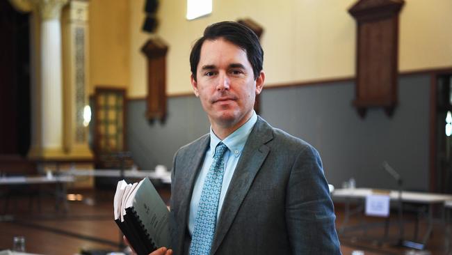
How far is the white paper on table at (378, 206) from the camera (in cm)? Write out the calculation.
Endpoints: (365, 205), (389, 205)
True span ≈ 27.8 cm
Apparent span = 389 − 365 = 24 px
Focal length ≈ 540 px
Distance from the camera = focal length × true span ÷ apparent span = 540 × 27.8 ÷ 24 = 625.5 cm
